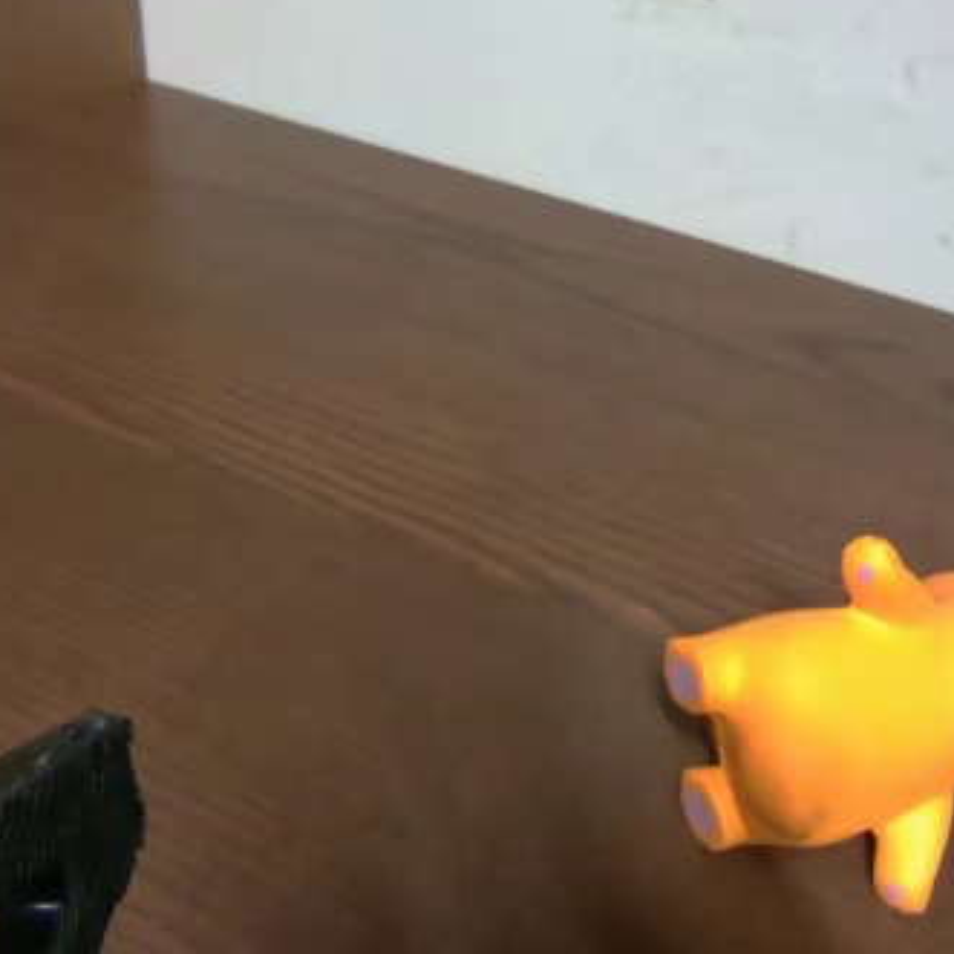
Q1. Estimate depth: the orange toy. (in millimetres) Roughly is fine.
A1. 245

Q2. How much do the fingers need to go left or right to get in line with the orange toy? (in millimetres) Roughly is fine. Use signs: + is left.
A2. -82

